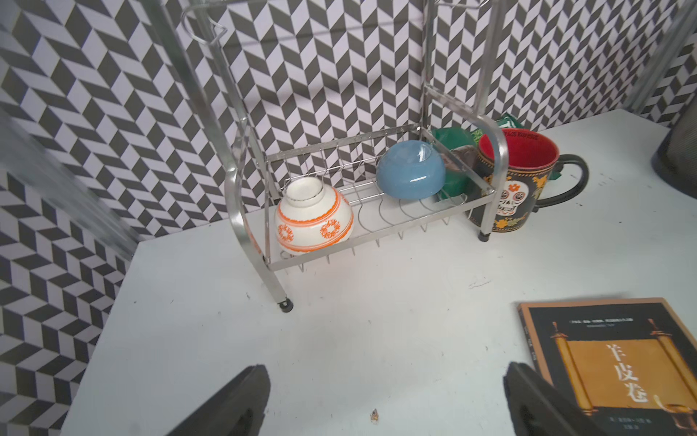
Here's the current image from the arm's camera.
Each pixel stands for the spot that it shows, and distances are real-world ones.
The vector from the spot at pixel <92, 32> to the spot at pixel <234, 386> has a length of 46.1 centimetres.
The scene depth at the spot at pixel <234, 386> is 7.9 centimetres.
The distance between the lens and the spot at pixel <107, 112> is 35.5 centimetres.
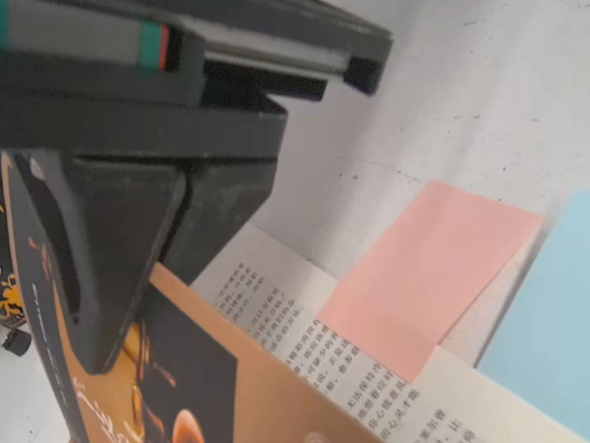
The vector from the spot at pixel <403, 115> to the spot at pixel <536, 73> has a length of 5.3 centimetres.
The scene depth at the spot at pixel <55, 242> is 12.7 centimetres.
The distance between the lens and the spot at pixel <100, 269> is 10.8 centimetres.
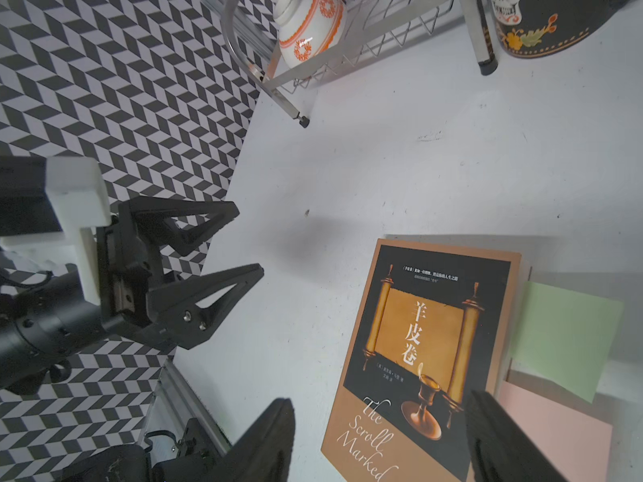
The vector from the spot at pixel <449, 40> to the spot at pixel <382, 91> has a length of 8.9 centimetres.
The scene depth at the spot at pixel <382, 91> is 35.0 centimetres.
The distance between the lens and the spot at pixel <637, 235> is 14.8 centimetres.
